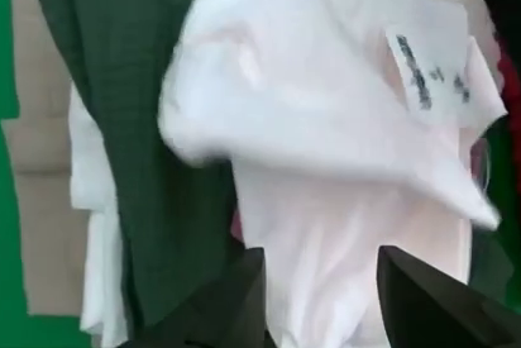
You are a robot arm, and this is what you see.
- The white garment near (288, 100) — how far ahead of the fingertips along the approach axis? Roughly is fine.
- 74 millimeters
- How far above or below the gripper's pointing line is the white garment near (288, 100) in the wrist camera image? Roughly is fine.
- 36 millimeters up
